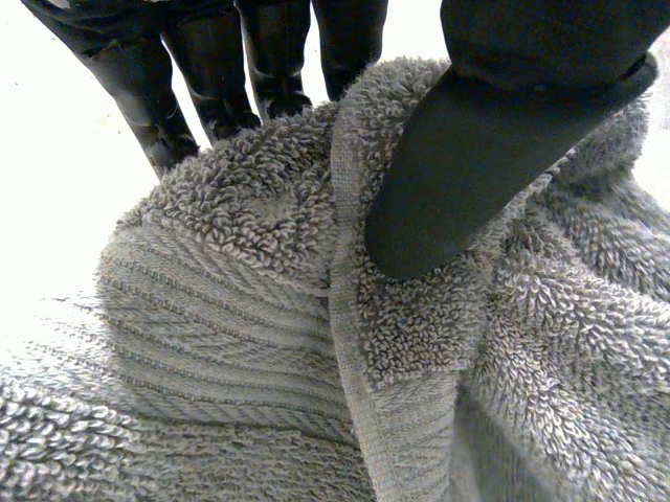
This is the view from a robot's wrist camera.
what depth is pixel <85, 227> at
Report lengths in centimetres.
64.6 centimetres
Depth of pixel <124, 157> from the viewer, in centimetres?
64.7 centimetres
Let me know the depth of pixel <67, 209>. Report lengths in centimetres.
63.3 centimetres
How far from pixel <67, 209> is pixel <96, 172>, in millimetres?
74 millimetres
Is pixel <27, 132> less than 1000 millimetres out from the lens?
Yes
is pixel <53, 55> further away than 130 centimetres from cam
No
